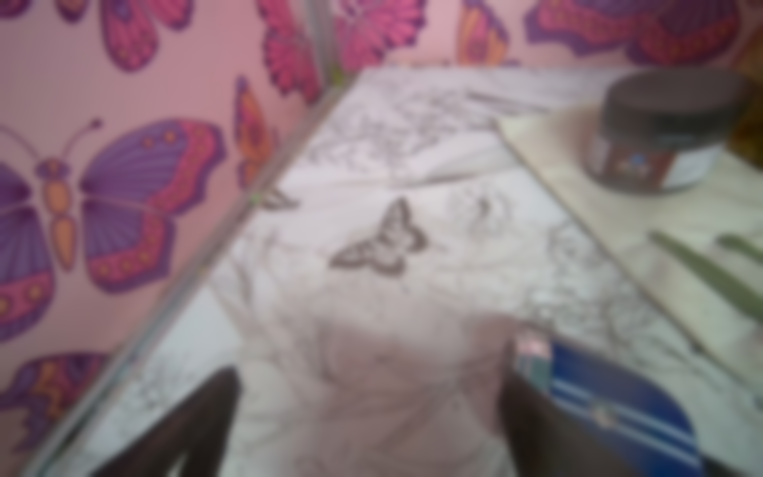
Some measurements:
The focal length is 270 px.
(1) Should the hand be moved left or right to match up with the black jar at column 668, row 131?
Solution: Hmm, right.
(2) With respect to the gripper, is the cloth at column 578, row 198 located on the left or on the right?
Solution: Right, judging by the image.
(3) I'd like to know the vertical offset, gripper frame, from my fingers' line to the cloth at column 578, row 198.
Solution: About 1.7 centimetres up.
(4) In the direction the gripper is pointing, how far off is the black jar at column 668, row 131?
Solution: 11.2 centimetres ahead.
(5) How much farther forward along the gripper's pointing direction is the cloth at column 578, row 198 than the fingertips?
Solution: The cloth at column 578, row 198: 13.5 centimetres.
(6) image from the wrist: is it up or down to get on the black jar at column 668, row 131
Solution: It has to go up to point at the black jar at column 668, row 131.
